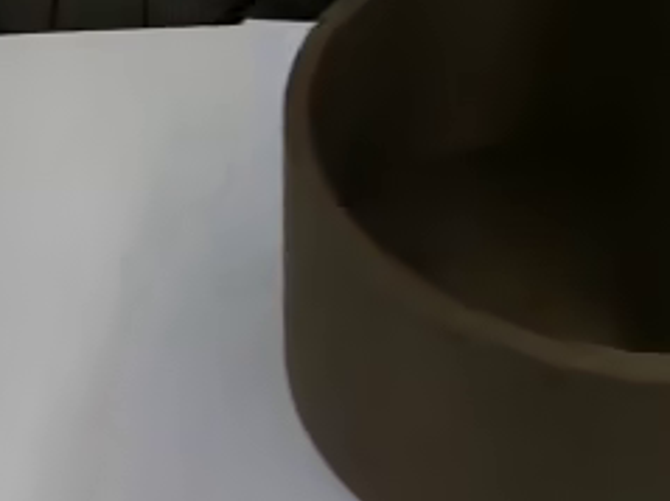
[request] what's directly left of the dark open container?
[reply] A plain white surface is to the left of it.
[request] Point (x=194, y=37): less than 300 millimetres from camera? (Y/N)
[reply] N
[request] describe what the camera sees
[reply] A dark brown, round-walled open container fills much of the right side and is cut off by the frame. A plain white surface takes up the left, with a dark strip along the top edge. The image is blurry and the container's inside is mostly in shadow.
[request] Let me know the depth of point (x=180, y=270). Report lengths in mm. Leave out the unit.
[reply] 435
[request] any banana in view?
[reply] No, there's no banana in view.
